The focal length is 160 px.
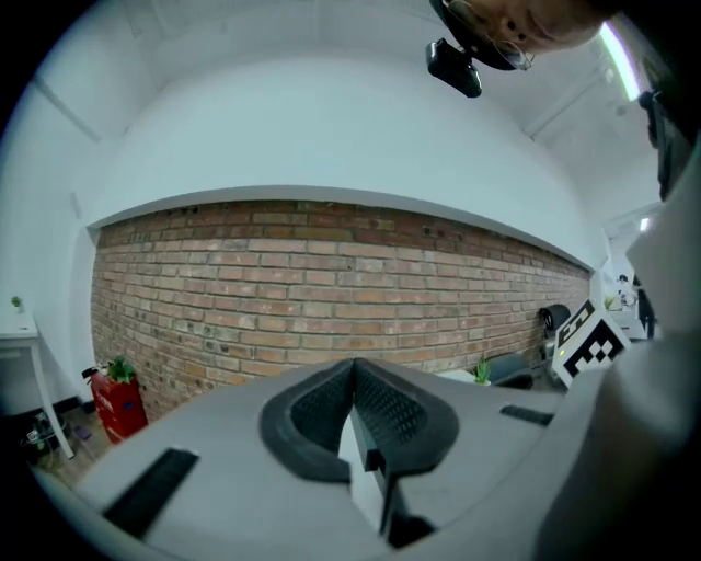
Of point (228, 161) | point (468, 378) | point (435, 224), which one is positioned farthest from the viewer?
point (435, 224)

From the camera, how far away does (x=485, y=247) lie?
71.6cm

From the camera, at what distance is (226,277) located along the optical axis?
1.803 feet

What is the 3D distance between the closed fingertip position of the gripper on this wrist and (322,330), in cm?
49.4

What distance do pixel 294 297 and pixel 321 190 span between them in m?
0.385

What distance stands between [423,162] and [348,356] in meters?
0.811

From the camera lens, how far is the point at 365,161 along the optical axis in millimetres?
517

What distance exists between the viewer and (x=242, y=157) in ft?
1.518

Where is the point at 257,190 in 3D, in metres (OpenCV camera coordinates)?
(-0.324, -0.310, 0.485)

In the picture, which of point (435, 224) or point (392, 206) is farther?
point (435, 224)

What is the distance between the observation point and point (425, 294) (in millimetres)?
640

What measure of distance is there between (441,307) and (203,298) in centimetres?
97.9

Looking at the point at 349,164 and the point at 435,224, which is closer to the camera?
the point at 349,164

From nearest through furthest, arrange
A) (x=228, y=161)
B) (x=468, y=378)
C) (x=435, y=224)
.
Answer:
(x=228, y=161) < (x=468, y=378) < (x=435, y=224)

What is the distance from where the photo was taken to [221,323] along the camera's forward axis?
52.5 centimetres

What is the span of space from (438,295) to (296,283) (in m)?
0.573

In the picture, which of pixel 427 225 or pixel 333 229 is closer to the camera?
pixel 333 229

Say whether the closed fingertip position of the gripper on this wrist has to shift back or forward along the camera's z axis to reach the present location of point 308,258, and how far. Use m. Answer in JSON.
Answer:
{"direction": "forward", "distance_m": 0.488}

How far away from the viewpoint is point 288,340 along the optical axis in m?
0.554

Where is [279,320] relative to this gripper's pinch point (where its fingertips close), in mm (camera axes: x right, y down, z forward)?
(-268, 94, 449)

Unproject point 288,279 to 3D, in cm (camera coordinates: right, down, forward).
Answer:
(-23.1, 0.1, 58.0)

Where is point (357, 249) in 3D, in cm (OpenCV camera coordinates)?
(2.1, -11.7, 62.5)

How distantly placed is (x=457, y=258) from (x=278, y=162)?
82.4 centimetres

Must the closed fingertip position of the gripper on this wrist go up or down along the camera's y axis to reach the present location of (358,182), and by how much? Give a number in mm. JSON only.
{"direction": "up", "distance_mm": 378}

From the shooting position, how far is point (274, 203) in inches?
23.75

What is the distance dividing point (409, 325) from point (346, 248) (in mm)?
388

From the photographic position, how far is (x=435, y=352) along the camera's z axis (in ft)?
2.025
